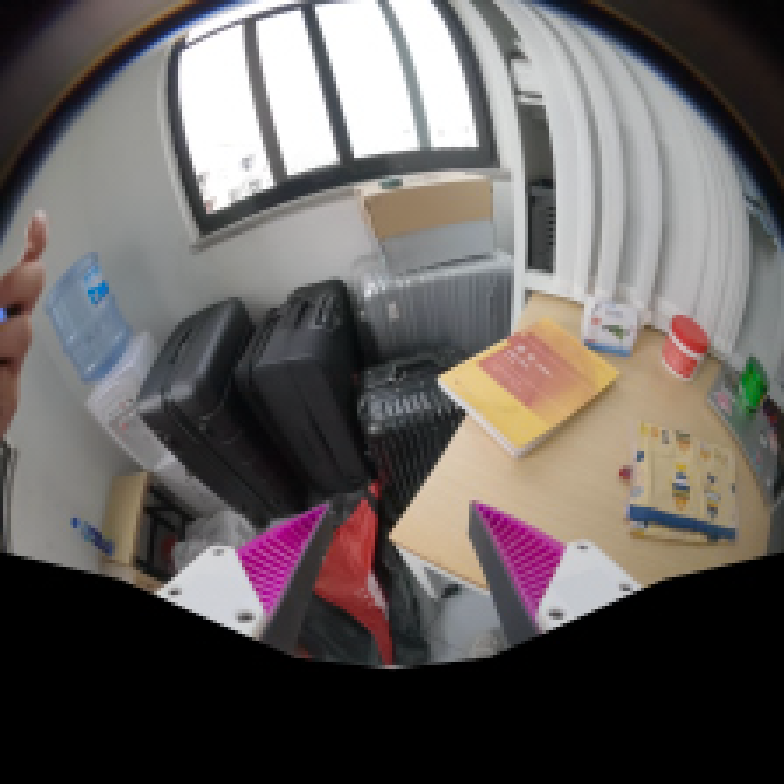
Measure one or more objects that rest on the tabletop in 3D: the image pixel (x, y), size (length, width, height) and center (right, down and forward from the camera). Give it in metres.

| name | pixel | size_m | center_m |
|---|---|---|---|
| yellow book | [533, 379] | [0.238, 0.162, 0.030] | [0.200, -0.017, 0.398] |

